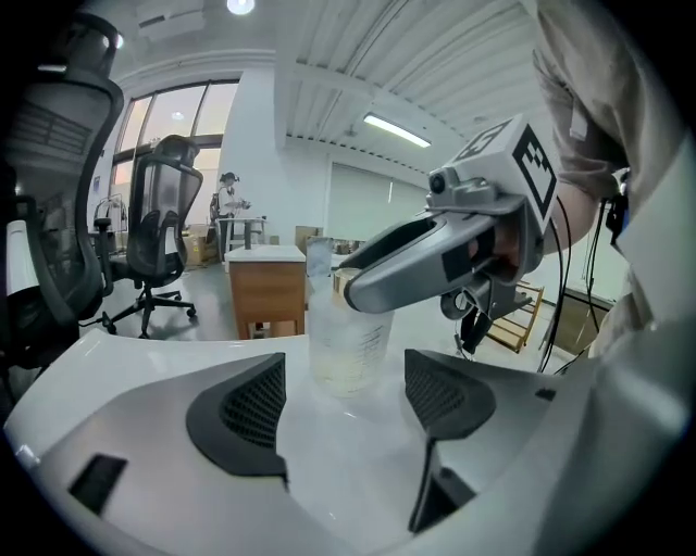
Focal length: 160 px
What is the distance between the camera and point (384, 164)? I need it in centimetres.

352.7 centimetres

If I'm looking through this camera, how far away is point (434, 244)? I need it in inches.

4.1 inches

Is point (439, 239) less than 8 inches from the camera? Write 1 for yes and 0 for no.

1

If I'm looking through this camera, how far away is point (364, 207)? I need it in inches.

147.8 inches

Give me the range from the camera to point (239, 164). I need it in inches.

96.3 inches

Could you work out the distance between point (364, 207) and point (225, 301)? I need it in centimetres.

346.6 centimetres

